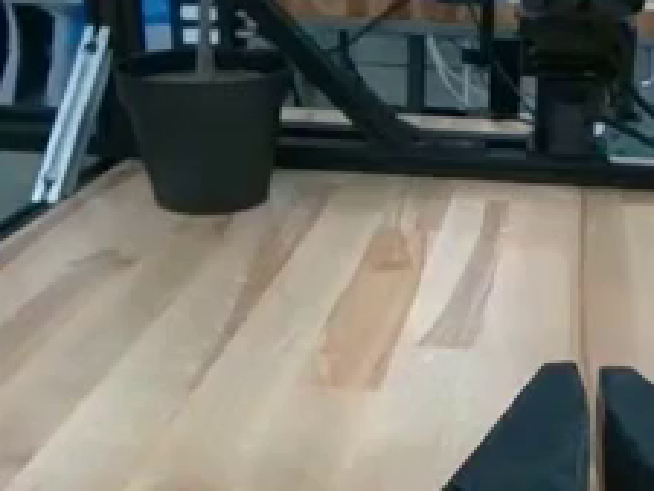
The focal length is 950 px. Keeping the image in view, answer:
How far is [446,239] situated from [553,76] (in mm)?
179

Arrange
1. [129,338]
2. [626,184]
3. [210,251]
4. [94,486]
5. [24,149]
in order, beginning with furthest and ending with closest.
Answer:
[24,149], [626,184], [210,251], [129,338], [94,486]

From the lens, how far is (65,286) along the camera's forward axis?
0.597 meters

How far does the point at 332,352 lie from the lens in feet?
1.655

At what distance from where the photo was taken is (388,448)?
0.422 metres

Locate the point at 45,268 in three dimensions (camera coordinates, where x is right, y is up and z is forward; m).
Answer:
(-0.166, -0.014, 0.621)

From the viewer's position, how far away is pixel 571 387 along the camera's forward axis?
0.095 meters

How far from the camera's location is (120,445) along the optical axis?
17.29 inches

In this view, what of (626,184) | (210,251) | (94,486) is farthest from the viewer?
(626,184)

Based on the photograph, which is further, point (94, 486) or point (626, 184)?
point (626, 184)

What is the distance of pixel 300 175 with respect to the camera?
780 millimetres

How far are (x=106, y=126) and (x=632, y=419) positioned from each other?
75.3 centimetres

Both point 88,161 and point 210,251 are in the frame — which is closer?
point 210,251

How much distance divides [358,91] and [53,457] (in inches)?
16.57

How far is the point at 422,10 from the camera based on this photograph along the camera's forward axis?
178.3cm

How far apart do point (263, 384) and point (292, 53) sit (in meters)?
0.358

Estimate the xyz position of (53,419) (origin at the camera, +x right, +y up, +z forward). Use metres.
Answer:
(-0.119, -0.079, 0.460)

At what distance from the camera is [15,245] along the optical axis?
0.658 meters

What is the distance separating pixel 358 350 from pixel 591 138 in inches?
13.13

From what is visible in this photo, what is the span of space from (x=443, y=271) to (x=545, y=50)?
224 mm

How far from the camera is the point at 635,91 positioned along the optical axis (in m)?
0.729

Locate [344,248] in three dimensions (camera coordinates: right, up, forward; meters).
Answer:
(0.014, -0.002, 0.635)
